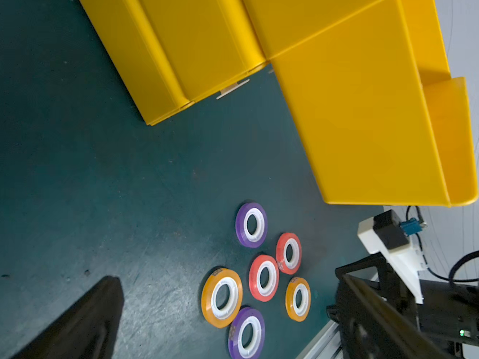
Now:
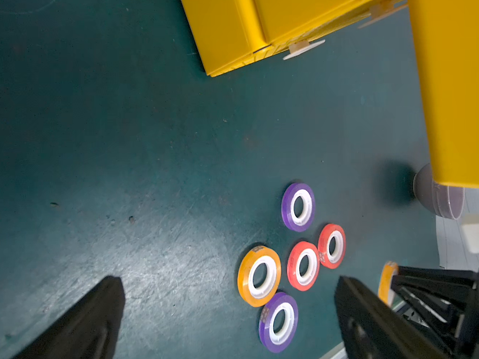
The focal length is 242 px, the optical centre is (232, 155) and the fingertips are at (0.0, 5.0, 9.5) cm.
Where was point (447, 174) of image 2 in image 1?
[329, 197]
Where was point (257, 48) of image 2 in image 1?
[183, 104]
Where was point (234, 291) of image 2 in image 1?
[200, 317]
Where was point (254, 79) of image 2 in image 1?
[194, 118]
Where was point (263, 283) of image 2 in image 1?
[226, 303]
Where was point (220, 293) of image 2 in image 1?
[185, 323]
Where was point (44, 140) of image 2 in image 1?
out of view
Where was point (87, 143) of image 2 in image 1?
[33, 210]
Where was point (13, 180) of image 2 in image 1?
out of view
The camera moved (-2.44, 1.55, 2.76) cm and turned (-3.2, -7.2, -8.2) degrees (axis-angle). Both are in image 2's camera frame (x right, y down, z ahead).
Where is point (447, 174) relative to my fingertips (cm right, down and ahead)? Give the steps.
Same point in image 1: (329, 197)
Lens distortion: small
Corrected for the turn = (329, 197) rotated by (3.2, 7.2, 8.2) degrees = (359, 202)
Disparity in x = 359 - 447 = -88 px
Pixels from centre = 359 - 232 = 127 px
Depth = (focal length · move right - pixels from centre · move ahead) / disparity = (242 · (-2.44) - 127 · 2.76) / (-88) = (-590.48 - 350.52) / (-88) = -941 / (-88) = 10.7 cm
Right of the camera = (x - centre x) · depth / focal length = (447 - 232) · 10.7 / 242 = 9.5 cm
Down from the camera = (y - centre y) · depth / focal length = (174 - 155) · 10.7 / 242 = 0.8 cm
Offset = (right, down, depth) - fingertips = (9.5, 0.8, 10.7) - (0.0, 5.0, 9.5) = (9.5, -4.2, 1.2) cm
Between the fingers? no
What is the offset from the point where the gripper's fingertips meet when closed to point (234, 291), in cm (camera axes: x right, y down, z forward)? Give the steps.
Same point in image 1: (200, 317)
Lens distortion: small, but non-square pixels can throw off triangulation
Depth by eye ≈ 23.1 cm
Right of the camera ≈ 0.2 cm
Down from the camera ≈ 12.2 cm
Offset = (right, down, depth) - fingertips = (0.2, 12.2, 23.1) - (0.0, 5.0, 9.5) = (0.2, 7.2, 13.6) cm
Between the fingers? no
